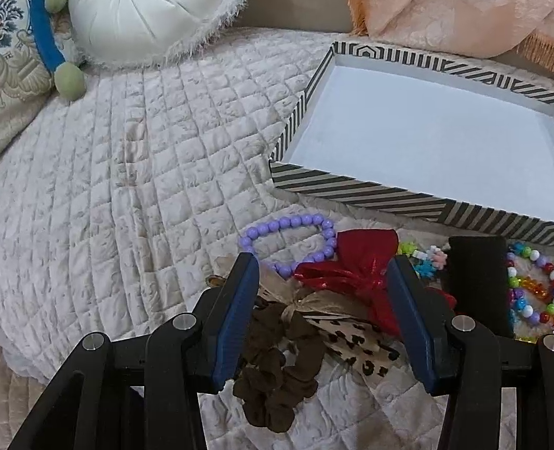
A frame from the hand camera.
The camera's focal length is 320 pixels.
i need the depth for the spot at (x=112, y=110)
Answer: 395 millimetres.
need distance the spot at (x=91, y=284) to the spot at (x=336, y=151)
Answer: 263 millimetres.
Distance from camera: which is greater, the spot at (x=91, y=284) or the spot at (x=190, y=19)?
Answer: The spot at (x=190, y=19).
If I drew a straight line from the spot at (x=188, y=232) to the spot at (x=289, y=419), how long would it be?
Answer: 170 millimetres.
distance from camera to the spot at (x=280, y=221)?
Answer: 257 millimetres.
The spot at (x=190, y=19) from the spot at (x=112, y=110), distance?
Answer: 174 millimetres.
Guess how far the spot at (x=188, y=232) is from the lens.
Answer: 270 millimetres.
